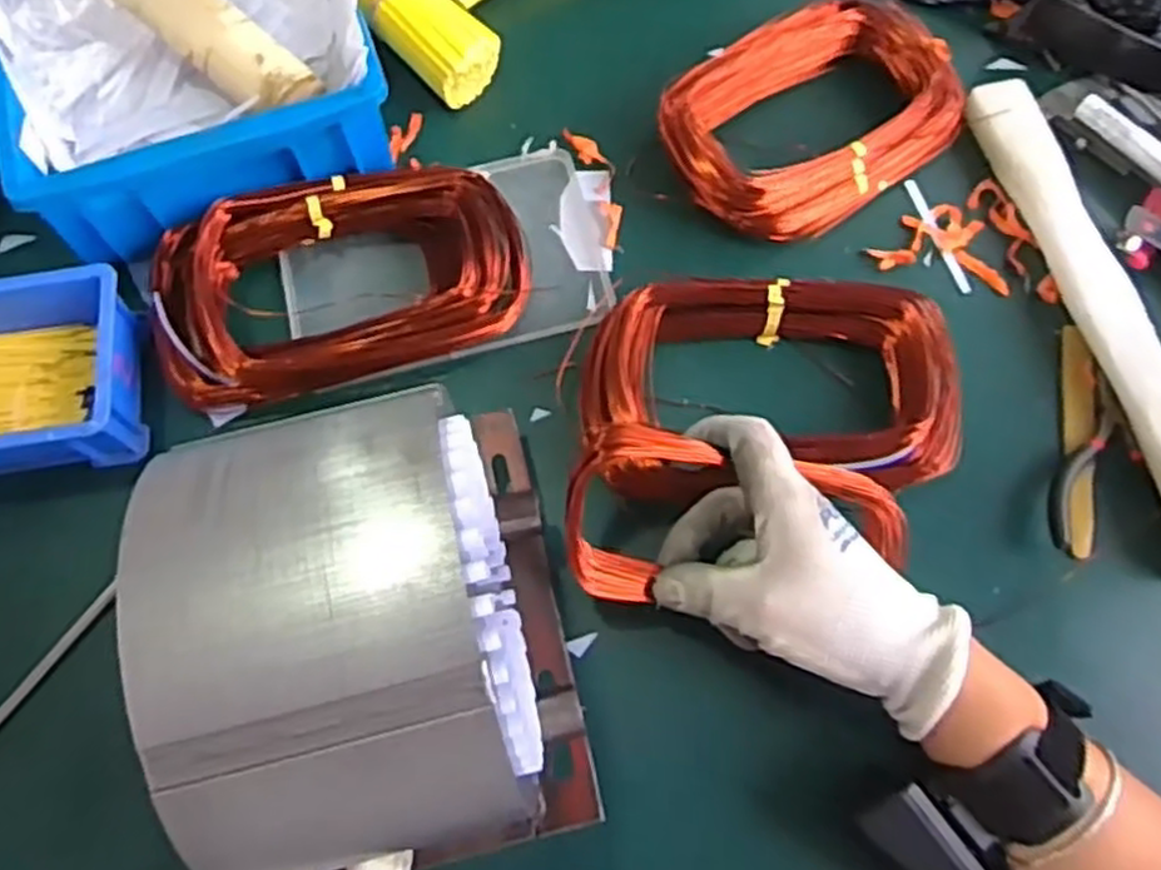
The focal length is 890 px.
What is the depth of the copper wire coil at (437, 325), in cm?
49.7
